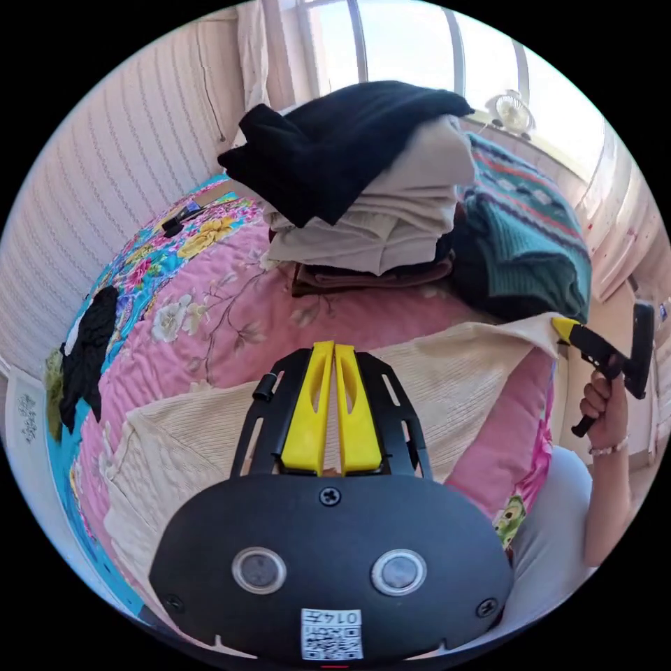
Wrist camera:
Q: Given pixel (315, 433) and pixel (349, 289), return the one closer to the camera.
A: pixel (315, 433)
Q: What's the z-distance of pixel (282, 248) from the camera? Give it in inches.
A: 9.9 inches
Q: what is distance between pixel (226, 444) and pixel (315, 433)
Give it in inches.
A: 9.0 inches
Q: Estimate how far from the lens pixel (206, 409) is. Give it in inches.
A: 9.5 inches
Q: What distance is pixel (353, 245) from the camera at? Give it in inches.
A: 9.0 inches
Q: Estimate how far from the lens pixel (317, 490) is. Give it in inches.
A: 1.9 inches
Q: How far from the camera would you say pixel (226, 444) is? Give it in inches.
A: 8.6 inches
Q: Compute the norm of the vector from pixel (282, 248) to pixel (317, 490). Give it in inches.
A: 10.9 inches
